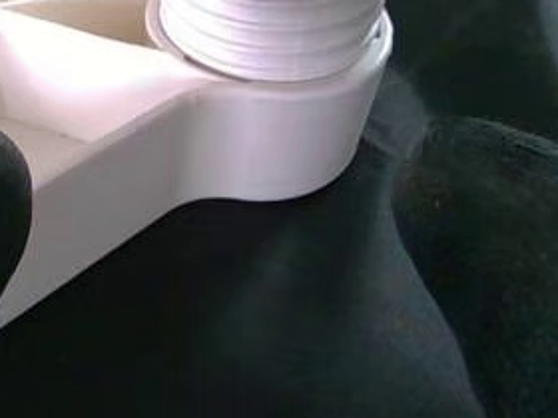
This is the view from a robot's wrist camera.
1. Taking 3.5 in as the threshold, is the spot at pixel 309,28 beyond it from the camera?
yes
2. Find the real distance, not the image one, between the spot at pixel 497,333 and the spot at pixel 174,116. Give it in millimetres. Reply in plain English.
In the real scene, the spot at pixel 497,333 and the spot at pixel 174,116 are separated by 70 mm, point to point.
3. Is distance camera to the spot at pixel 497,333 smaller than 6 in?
yes
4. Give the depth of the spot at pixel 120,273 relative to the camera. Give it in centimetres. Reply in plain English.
Relative to the camera, the spot at pixel 120,273 sits at a depth of 14.9 cm.
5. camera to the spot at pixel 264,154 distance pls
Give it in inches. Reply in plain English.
The distance between the lens and the spot at pixel 264,154 is 5.8 in.
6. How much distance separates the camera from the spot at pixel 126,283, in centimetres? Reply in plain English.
The camera is separated from the spot at pixel 126,283 by 14.8 cm.
